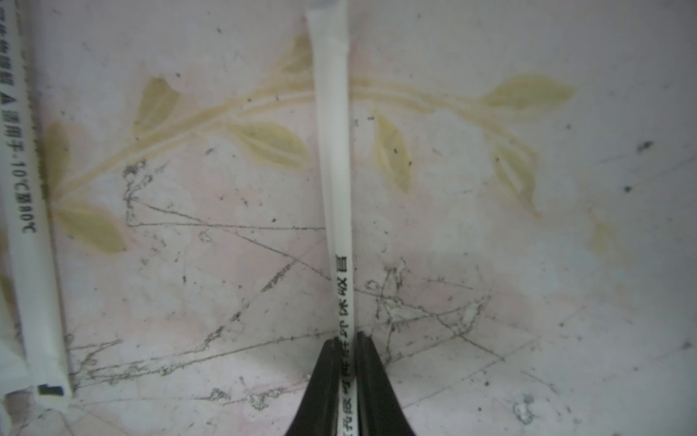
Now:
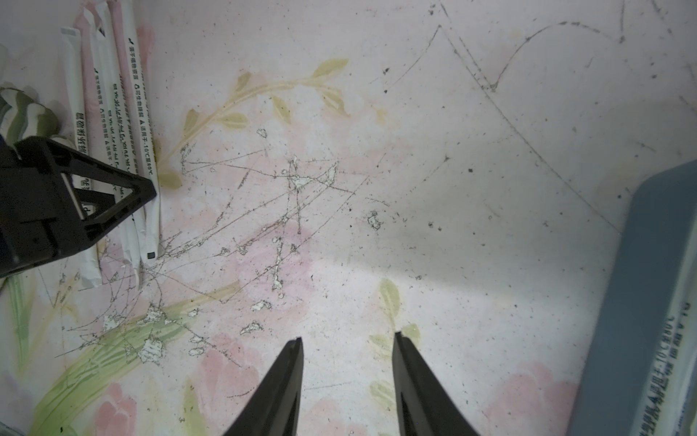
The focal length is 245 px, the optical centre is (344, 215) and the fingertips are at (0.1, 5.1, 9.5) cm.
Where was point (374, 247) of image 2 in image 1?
out of view
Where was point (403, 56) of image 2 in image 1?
[689, 128]
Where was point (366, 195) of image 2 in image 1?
[523, 367]
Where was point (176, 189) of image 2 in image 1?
[112, 255]
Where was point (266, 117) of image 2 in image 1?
[353, 161]
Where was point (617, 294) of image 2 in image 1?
out of view
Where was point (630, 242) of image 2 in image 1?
out of view
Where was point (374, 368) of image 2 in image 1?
out of view
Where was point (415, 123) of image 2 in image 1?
[660, 269]
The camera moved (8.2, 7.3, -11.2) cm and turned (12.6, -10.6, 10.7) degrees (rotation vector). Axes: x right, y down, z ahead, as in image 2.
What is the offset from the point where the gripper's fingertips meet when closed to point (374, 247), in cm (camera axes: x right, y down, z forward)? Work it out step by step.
In image 1: out of view, so can't triangulate
Estimated depth ≈ 17.8 cm
Right of the camera = (x - centre x) * depth / focal length = (374 - 344) * 17.8 / 245 = 2.2 cm
Down from the camera = (y - centre y) * depth / focal length = (247 - 215) * 17.8 / 245 = 2.3 cm
Offset = (right, down, depth) - fingertips = (2.2, 2.3, 17.8) - (0.1, 5.1, 9.5) = (2.1, -2.8, 8.3) cm
Would the fingertips close on that exact spot? no
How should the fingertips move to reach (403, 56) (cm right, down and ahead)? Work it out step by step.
In image 1: (689, 128)
Lens distortion: small
Corrected for the turn = (689, 128) rotated by (-12.6, 10.6, -10.7) degrees = (796, 86)
Shift in x = 796 - 403 = 393 px
Pixels from centre = 796 - 344 = 452 px
Depth = (focal length * move right - pixels from centre * move ahead) / shift = (245 * 8.2 - 452 * (-11.2)) / 393 = (2009 - (-5062.4)) / 393 = 7071.4 / 393 = 18.0 cm
Right of the camera ≈ 4.3 cm
Down from the camera ≈ -10.8 cm
Offset = (right, down, depth) - fingertips = (4.3, -10.8, 18.0) - (0.1, 5.1, 9.5) = (4.2, -15.9, 8.5) cm
Would the fingertips close on that exact spot? no
